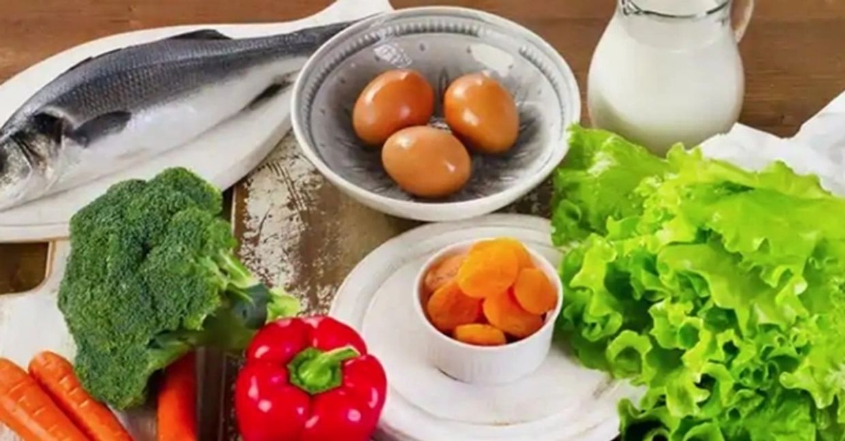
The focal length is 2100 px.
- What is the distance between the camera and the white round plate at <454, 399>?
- Roughly 124.0cm.
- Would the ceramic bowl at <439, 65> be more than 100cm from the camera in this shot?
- Yes
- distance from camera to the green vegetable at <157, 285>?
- Maybe 121.1cm.
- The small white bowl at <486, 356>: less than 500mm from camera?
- No
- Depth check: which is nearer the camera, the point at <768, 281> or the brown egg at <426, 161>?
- That's the point at <768, 281>.
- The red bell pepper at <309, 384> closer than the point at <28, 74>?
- Yes
